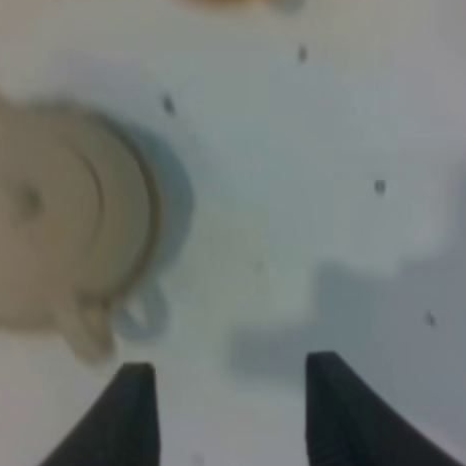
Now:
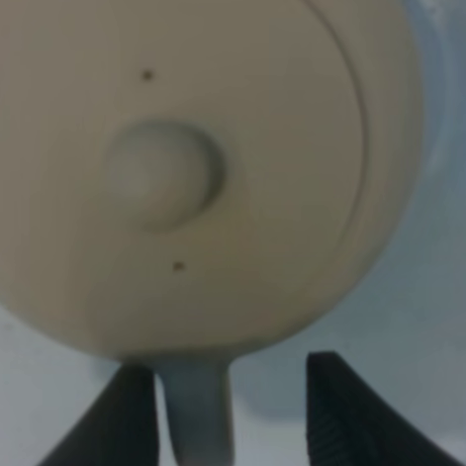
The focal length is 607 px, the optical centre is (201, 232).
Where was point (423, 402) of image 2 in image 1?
[230, 321]
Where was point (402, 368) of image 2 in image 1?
[209, 303]
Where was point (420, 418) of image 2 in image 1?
[232, 332]
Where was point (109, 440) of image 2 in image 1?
on the gripper
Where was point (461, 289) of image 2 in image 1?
[225, 246]
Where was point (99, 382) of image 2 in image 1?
[24, 364]
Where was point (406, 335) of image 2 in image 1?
[204, 282]
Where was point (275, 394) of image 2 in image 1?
[138, 342]
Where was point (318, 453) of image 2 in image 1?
on the gripper
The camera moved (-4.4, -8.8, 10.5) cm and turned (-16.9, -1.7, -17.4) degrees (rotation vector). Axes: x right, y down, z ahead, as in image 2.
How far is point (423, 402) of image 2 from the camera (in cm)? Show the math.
Match in image 1: (230, 321)
Lens distortion: small
With the camera's turn undone = (230, 321) rotated by (16.9, 1.7, 17.4) degrees = (247, 151)
Shift in y = 151 - 402 = -251 px
Pixels from centre = 151 - 232 = -81 px
Depth = (focal length * move down - pixels from centre * move ahead) / shift = (607 * (-8.8) - (-81) * 10.5) / (-251) = (-5341.6 - (-850.5)) / (-251) = -4491.1 / (-251) = 17.9 cm
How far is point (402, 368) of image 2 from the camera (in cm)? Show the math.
Match in image 1: (209, 303)
Lens distortion: small
With the camera's turn undone = (209, 303) rotated by (16.9, 1.7, 17.4) degrees = (233, 127)
Shift in y = 127 - 368 = -241 px
Pixels from centre = 127 - 232 = -105 px
Depth = (focal length * move down - pixels from centre * move ahead) / shift = (607 * (-8.8) - (-105) * 10.5) / (-241) = (-5341.6 - (-1102.5)) / (-241) = -4239.1 / (-241) = 17.6 cm
